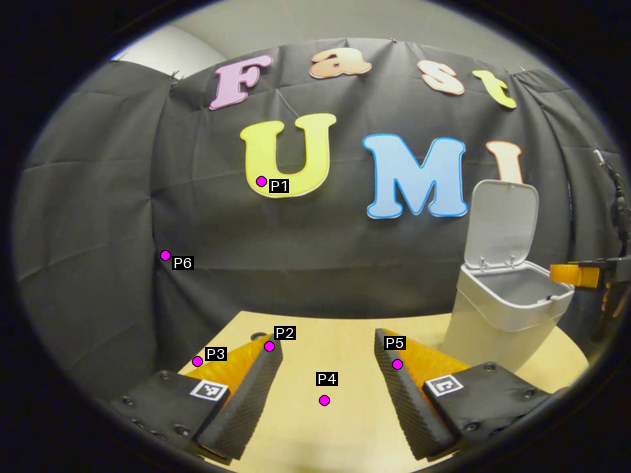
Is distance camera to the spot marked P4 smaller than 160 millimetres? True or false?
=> False
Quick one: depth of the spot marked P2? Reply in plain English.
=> Maybe 115 millimetres.
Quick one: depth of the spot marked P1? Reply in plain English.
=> 737 millimetres, roughly.
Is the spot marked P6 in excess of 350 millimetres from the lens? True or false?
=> True
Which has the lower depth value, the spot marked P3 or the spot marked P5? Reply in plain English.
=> The spot marked P5 is closer to the camera.
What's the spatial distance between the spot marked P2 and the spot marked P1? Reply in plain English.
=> Somewhere around 715 millimetres.
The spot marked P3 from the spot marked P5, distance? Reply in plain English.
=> Around 634 millimetres.
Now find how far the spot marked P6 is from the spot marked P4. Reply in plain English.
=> About 962 millimetres.
